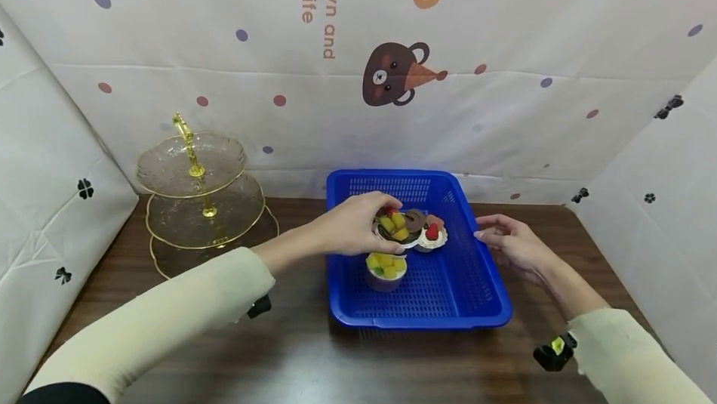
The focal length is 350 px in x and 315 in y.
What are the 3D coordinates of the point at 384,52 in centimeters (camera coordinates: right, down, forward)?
(3.6, -22.9, 47.4)

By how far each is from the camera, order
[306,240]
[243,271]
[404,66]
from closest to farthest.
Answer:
[243,271] < [306,240] < [404,66]

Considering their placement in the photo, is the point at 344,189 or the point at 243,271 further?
the point at 344,189

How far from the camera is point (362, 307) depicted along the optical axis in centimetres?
62.4

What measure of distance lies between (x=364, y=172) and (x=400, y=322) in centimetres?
32.6

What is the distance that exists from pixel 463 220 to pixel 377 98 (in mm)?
299

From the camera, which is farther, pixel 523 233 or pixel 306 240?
pixel 523 233

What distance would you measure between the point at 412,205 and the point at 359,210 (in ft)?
1.083

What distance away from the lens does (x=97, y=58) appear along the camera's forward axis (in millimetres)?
441

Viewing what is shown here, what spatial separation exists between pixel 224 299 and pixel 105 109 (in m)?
0.415

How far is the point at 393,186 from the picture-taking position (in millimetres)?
759

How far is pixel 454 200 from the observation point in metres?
0.706

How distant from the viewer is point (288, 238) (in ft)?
1.391

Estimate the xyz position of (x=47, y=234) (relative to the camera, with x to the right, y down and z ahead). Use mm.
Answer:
(-463, 55, 488)

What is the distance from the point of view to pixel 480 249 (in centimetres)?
61.8

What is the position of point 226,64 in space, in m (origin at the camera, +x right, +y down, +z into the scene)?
(-0.186, -0.215, 0.464)

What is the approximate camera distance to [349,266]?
66.8cm

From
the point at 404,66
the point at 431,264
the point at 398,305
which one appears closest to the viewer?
the point at 404,66

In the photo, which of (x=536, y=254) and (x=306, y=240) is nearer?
(x=306, y=240)

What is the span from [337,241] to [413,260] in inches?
11.97

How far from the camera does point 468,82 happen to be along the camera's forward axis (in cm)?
54.8

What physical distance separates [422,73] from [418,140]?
0.161m

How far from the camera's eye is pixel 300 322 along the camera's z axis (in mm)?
607
